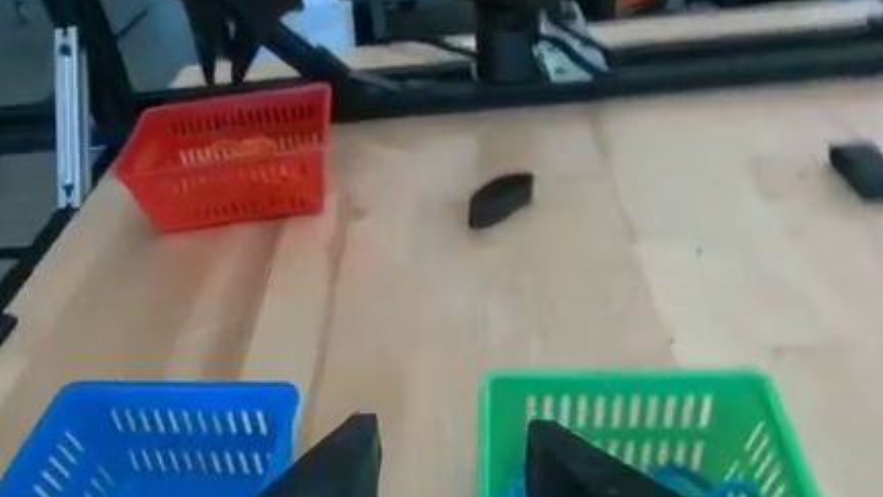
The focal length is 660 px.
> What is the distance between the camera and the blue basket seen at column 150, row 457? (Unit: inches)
Around 12.4 inches.
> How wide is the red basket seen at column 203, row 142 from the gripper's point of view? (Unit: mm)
I'd say 149 millimeters.
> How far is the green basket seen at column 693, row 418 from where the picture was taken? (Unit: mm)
Looks like 269 millimeters.
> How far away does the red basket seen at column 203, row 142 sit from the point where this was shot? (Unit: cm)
The red basket seen at column 203, row 142 sits about 54.9 centimeters away.
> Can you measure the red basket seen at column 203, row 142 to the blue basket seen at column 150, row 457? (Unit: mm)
Looks like 321 millimeters.
